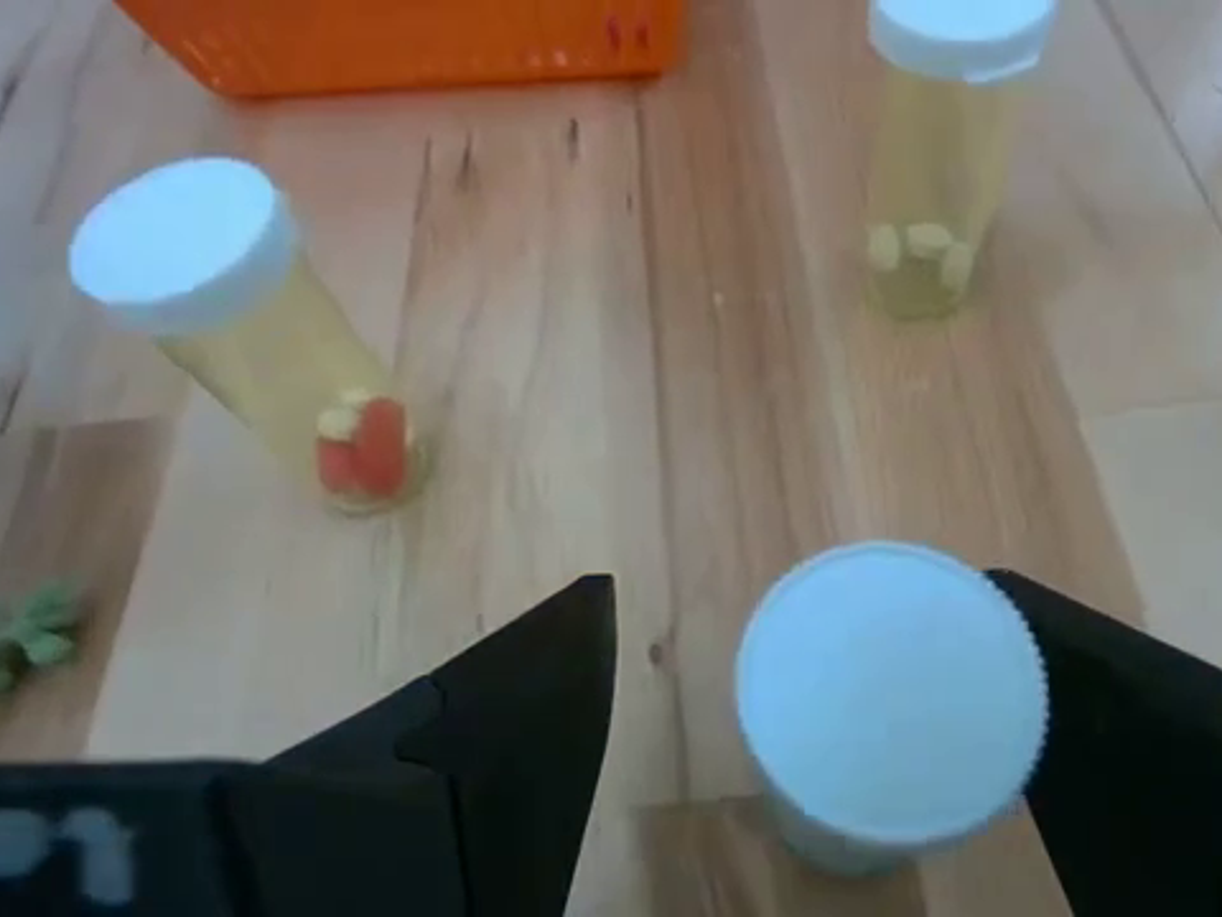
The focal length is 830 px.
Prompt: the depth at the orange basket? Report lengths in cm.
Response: I'd say 20.0 centimetres.

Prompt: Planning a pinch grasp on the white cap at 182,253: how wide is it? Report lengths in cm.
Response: Close to 2.6 centimetres.

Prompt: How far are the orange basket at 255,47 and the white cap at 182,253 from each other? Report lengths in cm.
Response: They're about 13.2 centimetres apart.

